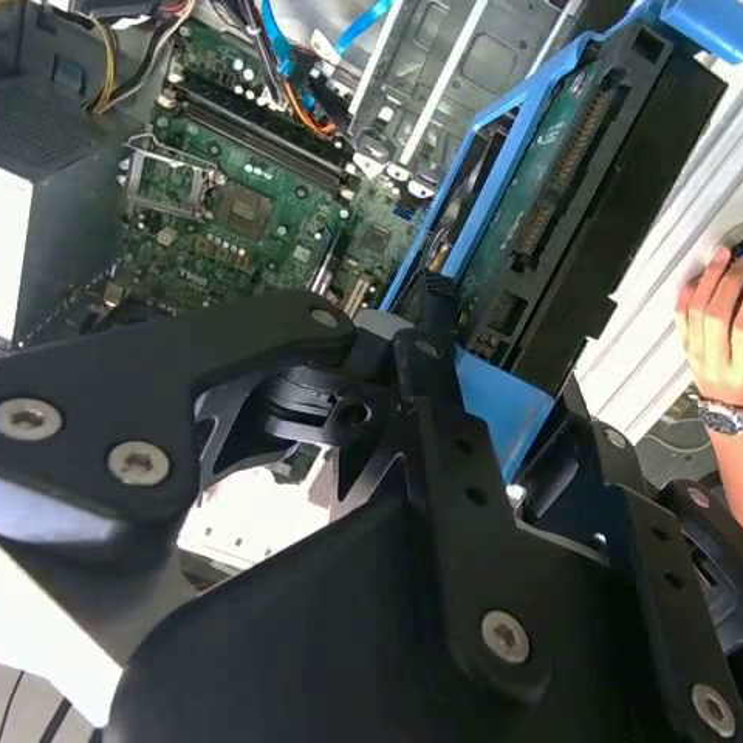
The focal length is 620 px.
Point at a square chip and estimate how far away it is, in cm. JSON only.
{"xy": [245, 209], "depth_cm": 51.6}
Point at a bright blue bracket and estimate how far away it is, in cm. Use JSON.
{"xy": [720, 27], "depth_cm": 11.5}
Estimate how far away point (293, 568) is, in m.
0.068
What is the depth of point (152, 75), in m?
0.463
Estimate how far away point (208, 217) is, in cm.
51.8
